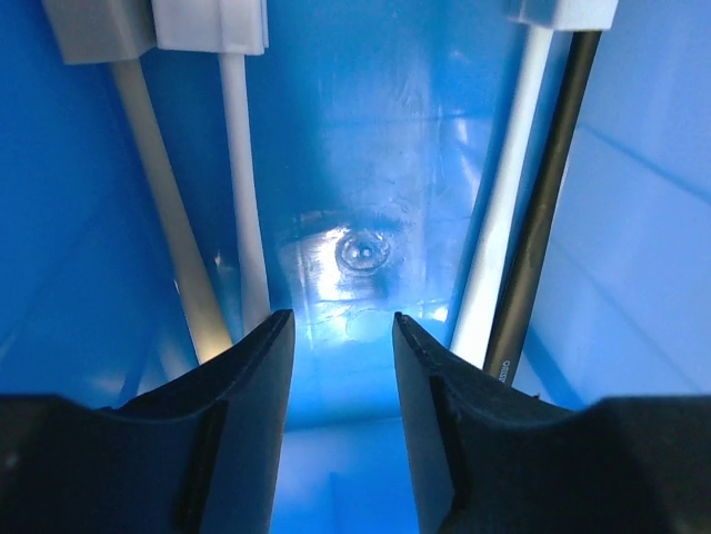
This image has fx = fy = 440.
[INFO] the blue bin at column 381, row 97 forward separation from the jaw tips along the gripper's pointing direction (cm): 2.7
[INFO] the blue bin at column 381, row 97 horizontal side vs hand: right
